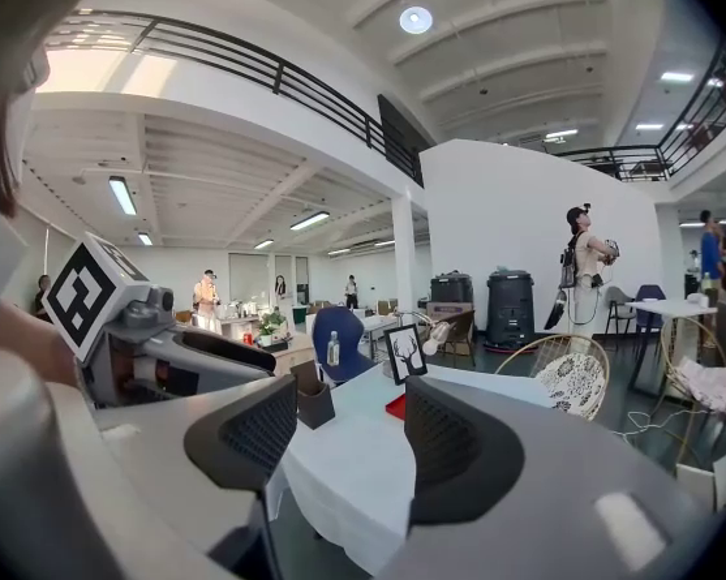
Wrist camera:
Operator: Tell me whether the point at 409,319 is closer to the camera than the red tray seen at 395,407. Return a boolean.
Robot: False
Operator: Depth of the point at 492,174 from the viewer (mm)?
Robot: Around 2631 millimeters.
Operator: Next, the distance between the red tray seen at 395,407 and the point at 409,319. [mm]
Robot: Around 2380 millimeters.
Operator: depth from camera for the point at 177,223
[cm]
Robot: Around 306.6 centimeters.
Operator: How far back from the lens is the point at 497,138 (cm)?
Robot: Around 383.0 centimeters.
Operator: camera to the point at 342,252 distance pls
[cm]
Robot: Around 583.3 centimeters.
